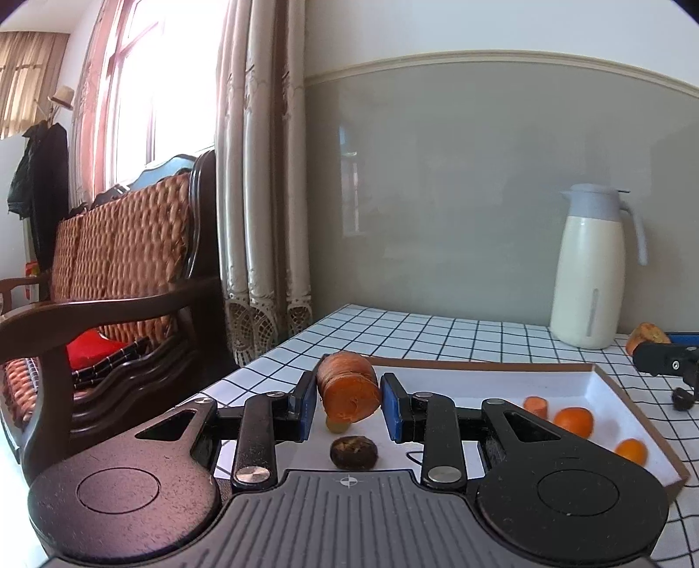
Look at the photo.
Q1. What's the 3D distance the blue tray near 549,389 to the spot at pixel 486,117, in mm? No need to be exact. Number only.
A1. No blue tray visible

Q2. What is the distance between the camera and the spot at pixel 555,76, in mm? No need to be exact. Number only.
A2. 435

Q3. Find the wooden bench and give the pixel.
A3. 109,280

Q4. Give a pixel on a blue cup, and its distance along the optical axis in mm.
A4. Blue cup not found

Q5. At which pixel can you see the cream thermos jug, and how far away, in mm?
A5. 587,266, 413 millimeters

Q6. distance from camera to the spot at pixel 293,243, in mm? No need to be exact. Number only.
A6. 678

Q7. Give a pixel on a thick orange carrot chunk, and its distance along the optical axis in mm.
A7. 347,390, 131 millimeters

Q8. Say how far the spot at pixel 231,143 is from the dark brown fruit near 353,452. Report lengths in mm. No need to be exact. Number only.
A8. 639

